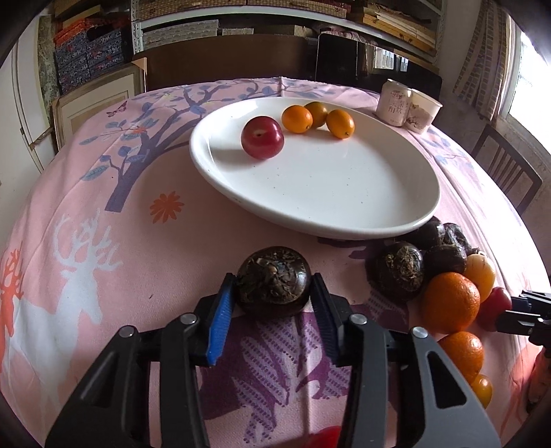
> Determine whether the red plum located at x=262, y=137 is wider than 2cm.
Yep
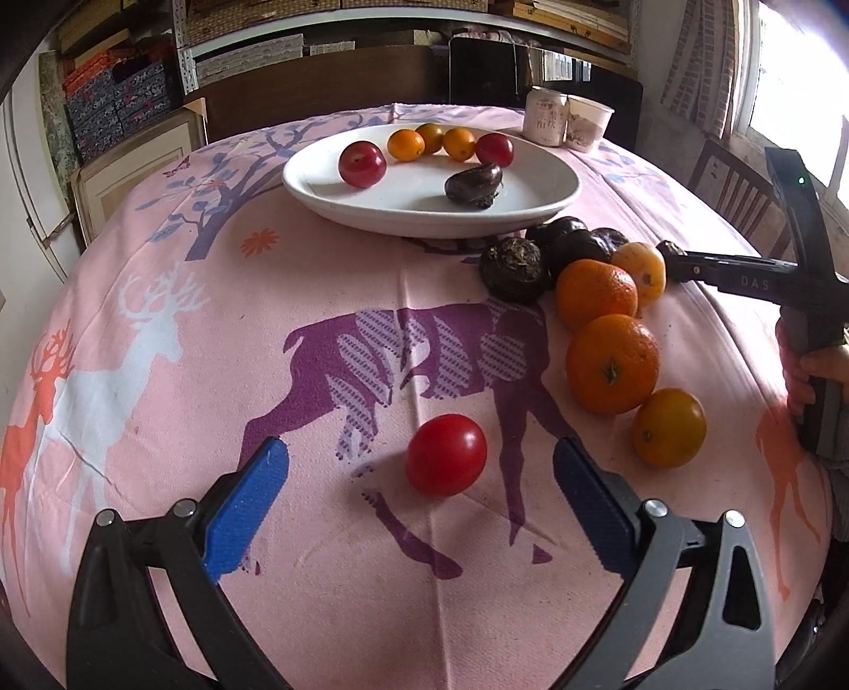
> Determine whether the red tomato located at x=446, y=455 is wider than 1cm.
Yep
